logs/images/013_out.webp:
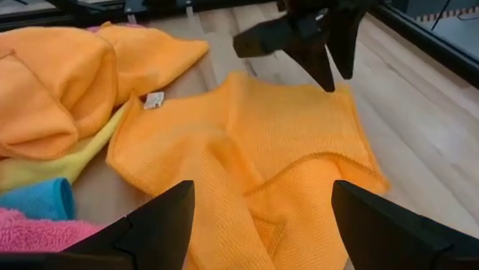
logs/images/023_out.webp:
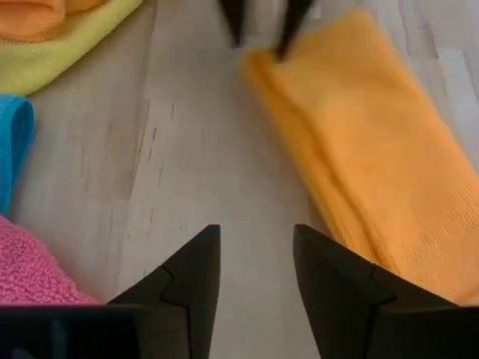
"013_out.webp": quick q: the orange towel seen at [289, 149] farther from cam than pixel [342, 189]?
yes
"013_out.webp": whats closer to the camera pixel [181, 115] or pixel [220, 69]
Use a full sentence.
Pixel [181, 115] and pixel [220, 69] differ in depth, and the closer of them is pixel [181, 115].
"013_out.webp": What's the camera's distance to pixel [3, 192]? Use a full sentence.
Relative to the camera, pixel [3, 192] sits at a depth of 23.5 cm.
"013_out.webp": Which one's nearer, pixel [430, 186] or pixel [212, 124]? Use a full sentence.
Pixel [430, 186] and pixel [212, 124] differ in depth, and the closer of them is pixel [430, 186].
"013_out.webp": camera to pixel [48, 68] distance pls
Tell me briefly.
The depth at pixel [48, 68] is 28.7 cm.
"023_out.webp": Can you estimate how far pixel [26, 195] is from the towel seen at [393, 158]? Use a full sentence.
The estimated distance from pixel [26, 195] to the towel seen at [393, 158] is 22.9 cm.
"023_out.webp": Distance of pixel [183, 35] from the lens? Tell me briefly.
Measured from the camera, pixel [183, 35] is 24.6 cm away.
